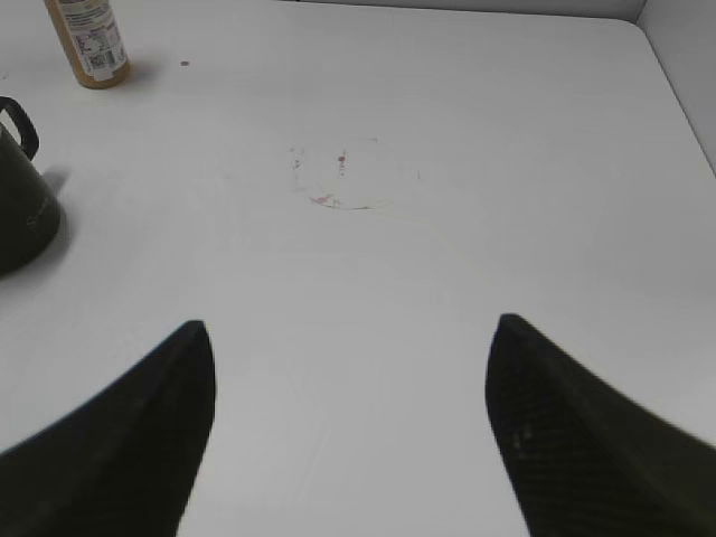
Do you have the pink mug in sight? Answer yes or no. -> no
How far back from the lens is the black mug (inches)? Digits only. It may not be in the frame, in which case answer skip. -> 14.2
